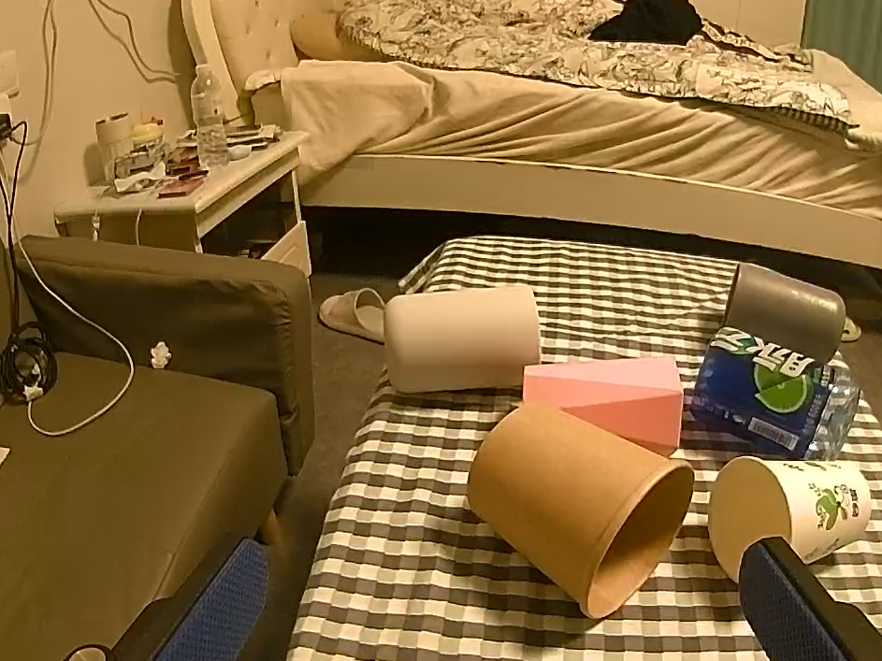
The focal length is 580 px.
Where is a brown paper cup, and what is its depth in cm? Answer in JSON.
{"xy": [587, 506], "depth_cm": 23.6}
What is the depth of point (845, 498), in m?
0.270
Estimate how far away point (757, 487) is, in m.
0.273
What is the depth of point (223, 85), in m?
1.190
